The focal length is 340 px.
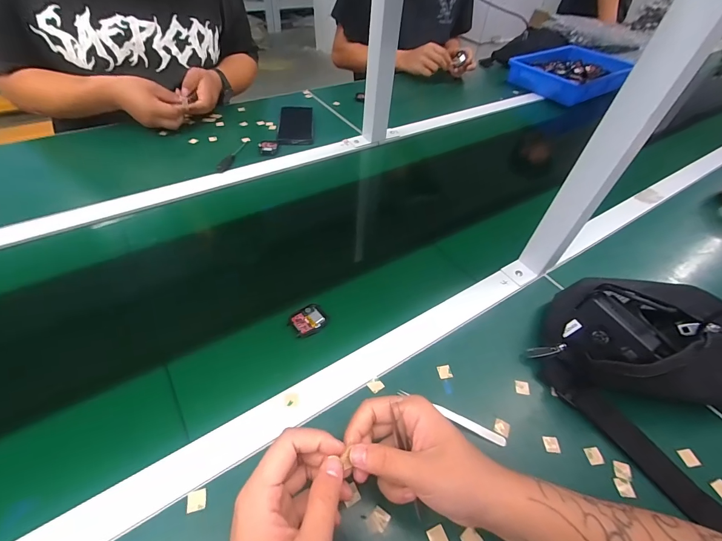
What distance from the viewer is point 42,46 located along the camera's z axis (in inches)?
25.87

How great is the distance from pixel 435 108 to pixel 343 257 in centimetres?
60.2

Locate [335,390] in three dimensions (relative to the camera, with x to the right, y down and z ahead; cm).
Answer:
(-2.8, 13.3, 37.2)

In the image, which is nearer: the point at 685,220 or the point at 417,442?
the point at 417,442

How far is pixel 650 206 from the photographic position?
688mm

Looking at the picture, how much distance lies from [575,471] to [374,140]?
0.672 metres

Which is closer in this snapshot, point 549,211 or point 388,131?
point 549,211

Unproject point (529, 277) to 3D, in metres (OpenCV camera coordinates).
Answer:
(0.257, 0.011, 0.513)

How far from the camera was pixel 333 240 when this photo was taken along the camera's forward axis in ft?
3.616

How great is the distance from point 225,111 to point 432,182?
3.165ft

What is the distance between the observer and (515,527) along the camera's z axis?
244mm

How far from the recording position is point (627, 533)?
24.8 centimetres

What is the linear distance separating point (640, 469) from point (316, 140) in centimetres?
73.9

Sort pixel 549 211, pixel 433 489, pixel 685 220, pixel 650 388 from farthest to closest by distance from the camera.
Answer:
pixel 685 220, pixel 549 211, pixel 650 388, pixel 433 489

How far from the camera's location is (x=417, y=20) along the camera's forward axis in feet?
3.574

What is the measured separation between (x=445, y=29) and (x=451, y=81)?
0.228m

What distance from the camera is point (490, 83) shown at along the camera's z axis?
1172 mm

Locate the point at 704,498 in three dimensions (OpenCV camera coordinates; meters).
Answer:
(0.339, 0.226, 0.333)

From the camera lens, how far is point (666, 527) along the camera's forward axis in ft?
0.839

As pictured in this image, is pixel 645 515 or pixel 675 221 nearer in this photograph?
pixel 645 515

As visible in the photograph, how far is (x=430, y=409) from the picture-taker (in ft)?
0.907

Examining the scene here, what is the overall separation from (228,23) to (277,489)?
1040 mm

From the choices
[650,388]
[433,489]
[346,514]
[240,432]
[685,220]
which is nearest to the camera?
[433,489]
